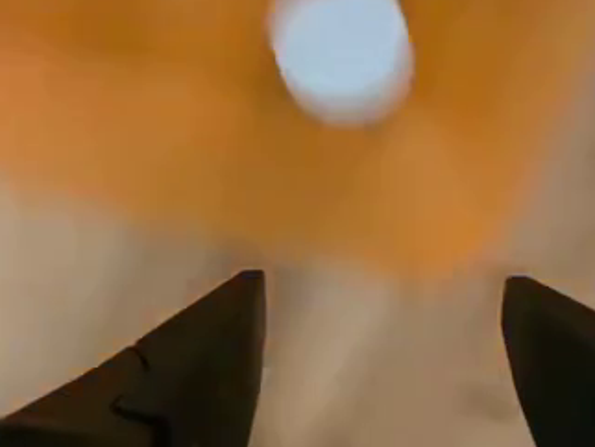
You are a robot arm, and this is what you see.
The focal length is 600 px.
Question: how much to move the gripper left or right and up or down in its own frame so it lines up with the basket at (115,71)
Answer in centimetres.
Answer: Move 8.1 cm left and 3.0 cm up.

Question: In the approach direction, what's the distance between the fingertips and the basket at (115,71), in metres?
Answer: 0.093 m forward.

